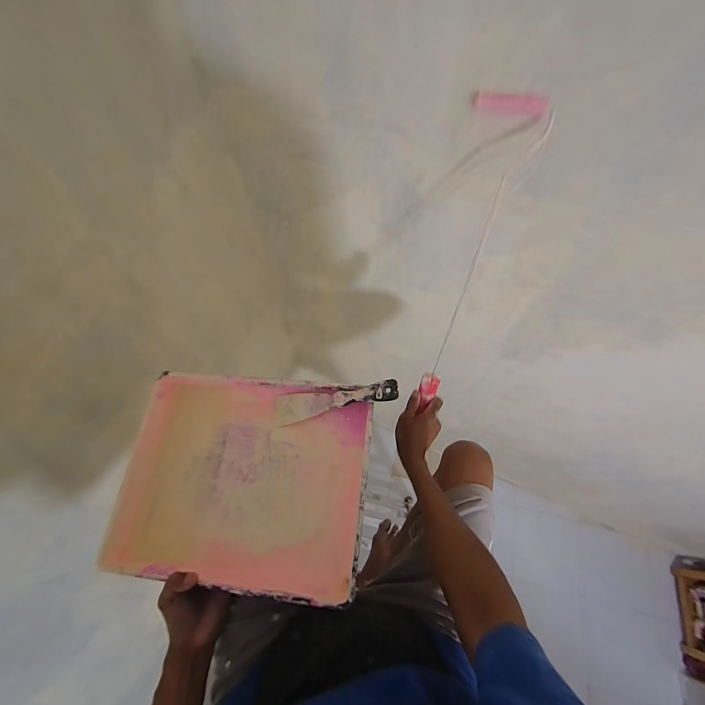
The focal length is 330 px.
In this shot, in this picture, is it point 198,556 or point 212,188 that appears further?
point 212,188

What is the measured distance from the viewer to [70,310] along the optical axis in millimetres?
523

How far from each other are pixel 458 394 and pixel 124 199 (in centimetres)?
121.9

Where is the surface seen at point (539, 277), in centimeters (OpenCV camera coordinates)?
(43.1, -17.4, 76.4)

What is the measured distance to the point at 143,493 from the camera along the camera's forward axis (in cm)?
51.4

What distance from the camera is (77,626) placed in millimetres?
689

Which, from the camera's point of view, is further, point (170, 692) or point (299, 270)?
point (299, 270)

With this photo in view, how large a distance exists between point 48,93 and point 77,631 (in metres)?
0.98

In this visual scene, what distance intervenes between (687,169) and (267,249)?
0.94m

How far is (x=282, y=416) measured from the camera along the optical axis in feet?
1.74

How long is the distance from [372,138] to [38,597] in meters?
1.05

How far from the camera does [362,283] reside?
3.579ft

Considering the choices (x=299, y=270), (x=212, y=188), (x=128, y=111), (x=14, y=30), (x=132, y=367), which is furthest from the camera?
(x=299, y=270)

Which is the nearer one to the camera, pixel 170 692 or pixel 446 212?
pixel 170 692

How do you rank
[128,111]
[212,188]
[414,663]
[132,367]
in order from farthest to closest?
[212,188]
[132,367]
[128,111]
[414,663]

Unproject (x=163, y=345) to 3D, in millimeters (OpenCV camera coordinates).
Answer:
(-439, -16, 771)

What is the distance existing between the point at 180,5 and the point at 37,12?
259 millimetres

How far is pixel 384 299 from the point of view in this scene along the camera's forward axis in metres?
1.13

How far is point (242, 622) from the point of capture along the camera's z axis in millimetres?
433

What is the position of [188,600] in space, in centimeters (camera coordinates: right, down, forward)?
(-20.9, 31.4, 42.1)

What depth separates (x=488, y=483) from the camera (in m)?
0.58

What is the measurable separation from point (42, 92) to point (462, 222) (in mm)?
702

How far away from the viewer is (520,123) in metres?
0.52
